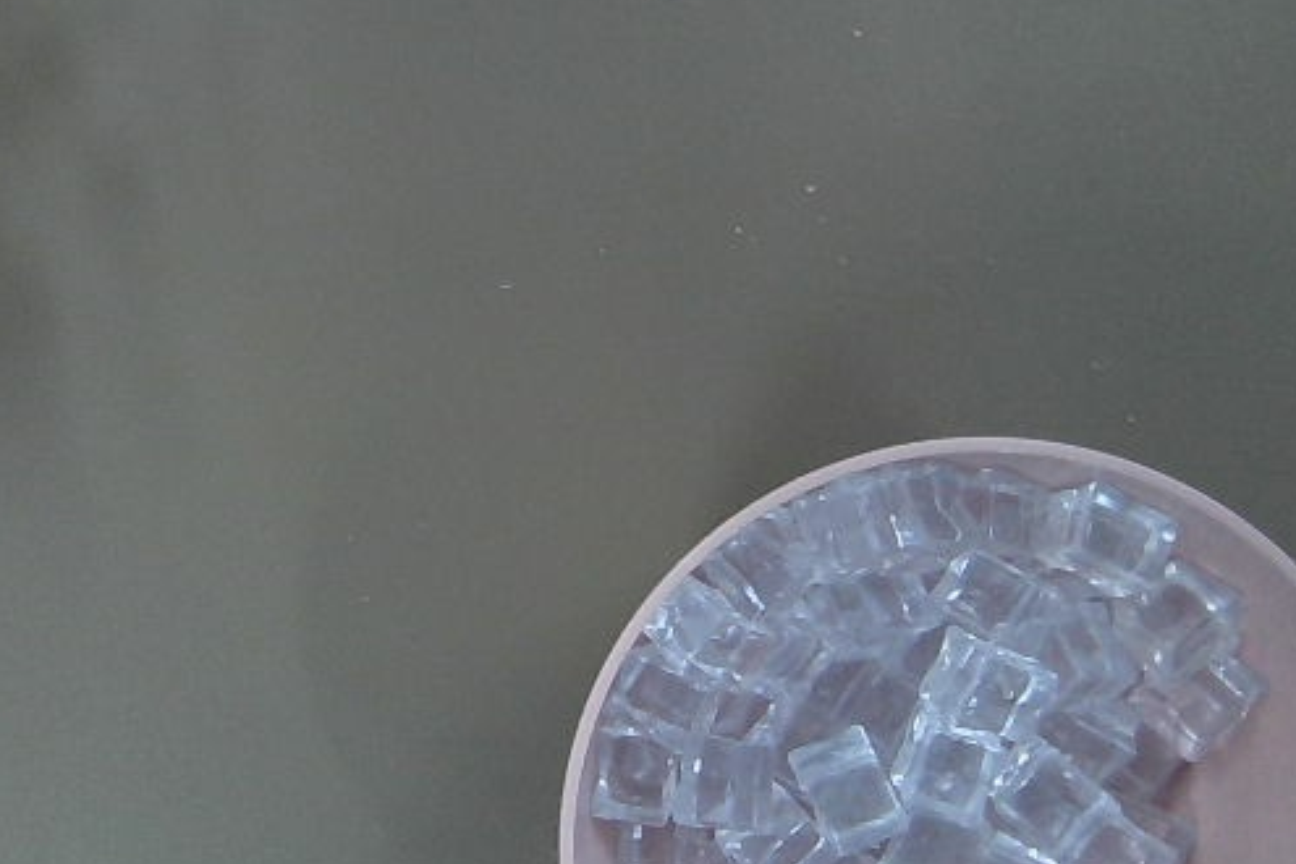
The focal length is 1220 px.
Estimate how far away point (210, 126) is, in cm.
39.1
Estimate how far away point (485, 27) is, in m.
0.384
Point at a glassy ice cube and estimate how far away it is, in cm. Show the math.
Pixel: (836, 771)
Endpoints: (824, 741), (872, 843)
Apparent span = sqrt((872 - 824)**2 + (843 - 741)**2) = 113 px
True span ~ 3.0 cm
Depth = focal length * true span / apparent span = 1220 * 3.0 / 113 = 32.4 cm
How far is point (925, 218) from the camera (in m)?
0.376
